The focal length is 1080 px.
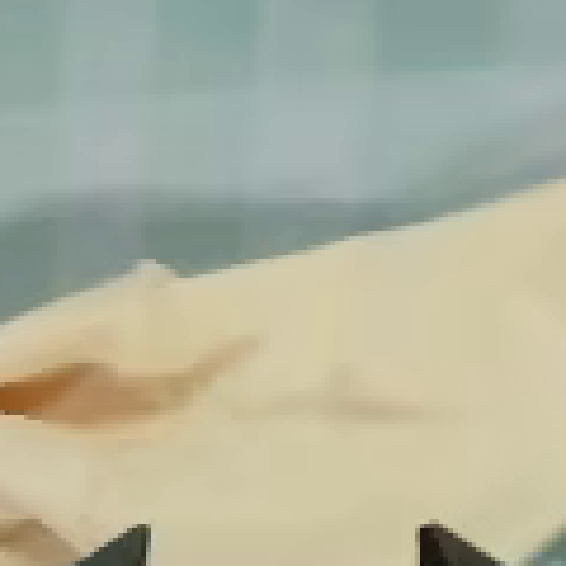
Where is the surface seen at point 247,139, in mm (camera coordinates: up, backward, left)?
(44, -336, 11)

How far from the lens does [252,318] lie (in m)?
0.318

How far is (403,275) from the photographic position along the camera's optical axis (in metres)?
0.305

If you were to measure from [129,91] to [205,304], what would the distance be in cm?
8.2

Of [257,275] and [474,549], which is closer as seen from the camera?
[474,549]

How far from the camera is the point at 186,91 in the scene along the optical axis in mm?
346

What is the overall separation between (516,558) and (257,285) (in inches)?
4.21

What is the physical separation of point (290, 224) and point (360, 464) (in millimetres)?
77

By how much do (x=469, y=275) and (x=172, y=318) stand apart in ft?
0.292

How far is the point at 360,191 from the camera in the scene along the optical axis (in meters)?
0.318

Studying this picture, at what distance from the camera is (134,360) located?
323 mm

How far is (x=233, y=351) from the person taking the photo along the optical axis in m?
0.319

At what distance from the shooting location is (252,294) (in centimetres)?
32.0

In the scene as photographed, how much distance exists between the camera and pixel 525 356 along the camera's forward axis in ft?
0.950

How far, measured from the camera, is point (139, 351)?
32.3 cm

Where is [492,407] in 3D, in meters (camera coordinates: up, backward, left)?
(-0.034, -0.291, -0.057)

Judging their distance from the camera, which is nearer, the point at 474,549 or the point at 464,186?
the point at 474,549

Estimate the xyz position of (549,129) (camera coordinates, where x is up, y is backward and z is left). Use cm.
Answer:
(4.0, -28.7, -7.0)

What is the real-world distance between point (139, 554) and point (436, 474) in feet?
0.445

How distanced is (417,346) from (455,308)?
0.048 ft

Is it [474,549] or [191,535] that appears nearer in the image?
[474,549]
